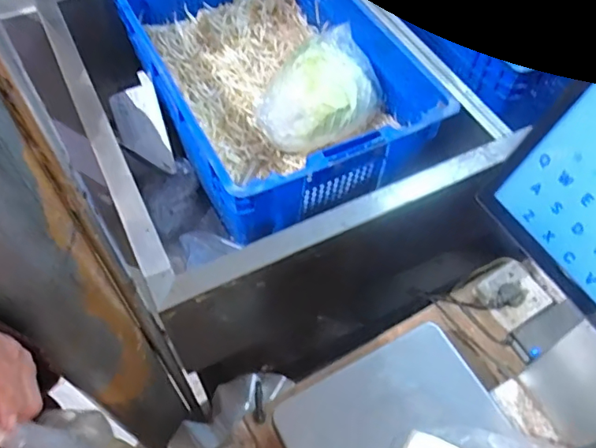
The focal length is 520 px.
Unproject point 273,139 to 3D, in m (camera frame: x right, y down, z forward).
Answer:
(-0.046, -0.164, 1.007)

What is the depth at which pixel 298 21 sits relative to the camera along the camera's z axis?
3.937 ft

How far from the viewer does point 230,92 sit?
1106mm

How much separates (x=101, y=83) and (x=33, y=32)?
24.4 centimetres

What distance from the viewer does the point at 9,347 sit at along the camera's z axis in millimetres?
404

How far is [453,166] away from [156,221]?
0.558m

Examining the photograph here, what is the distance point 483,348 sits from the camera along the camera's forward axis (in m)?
0.778

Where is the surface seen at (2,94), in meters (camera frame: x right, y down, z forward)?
(-0.205, -0.090, 0.361)

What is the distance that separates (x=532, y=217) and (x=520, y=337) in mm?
379

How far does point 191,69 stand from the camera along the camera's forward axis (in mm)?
1138

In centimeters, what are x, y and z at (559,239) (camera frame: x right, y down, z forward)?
(21.7, 1.3, 43.2)

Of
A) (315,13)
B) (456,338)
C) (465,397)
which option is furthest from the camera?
(315,13)

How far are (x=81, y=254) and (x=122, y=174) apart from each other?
1.161ft

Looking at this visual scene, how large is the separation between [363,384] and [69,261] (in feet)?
1.285

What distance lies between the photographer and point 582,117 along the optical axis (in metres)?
0.405

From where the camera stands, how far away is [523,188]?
45.2 centimetres

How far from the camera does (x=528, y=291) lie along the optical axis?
2.610 feet

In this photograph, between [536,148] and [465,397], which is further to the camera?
[465,397]

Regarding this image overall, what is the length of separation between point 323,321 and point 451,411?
750 mm

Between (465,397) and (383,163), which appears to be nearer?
(465,397)

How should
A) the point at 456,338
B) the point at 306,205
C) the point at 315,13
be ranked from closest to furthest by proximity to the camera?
1. the point at 456,338
2. the point at 306,205
3. the point at 315,13

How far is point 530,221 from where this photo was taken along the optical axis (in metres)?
0.450

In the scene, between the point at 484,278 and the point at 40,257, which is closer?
the point at 40,257
